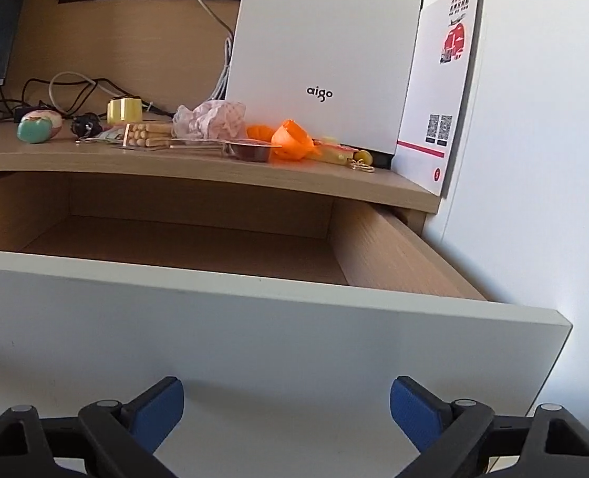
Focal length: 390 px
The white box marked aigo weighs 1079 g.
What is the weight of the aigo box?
1079 g
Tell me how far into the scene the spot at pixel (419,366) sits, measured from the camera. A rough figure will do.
5 in
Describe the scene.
A wide drawer with a pale front is pulled open beneath a wooden desktop. On the desktop are small items, including an orange plastic object and a crumpled pinkish one, with cables and a white box behind them. Two dark gripper fingers with blue pads show at the bottom of the view.
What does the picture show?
It shows an open drawer under a cluttered wooden desktop, seen from behind a two-fingered gripper.
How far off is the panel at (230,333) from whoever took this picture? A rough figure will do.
5 in
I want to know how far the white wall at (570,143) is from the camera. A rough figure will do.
7 in
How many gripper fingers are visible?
Two
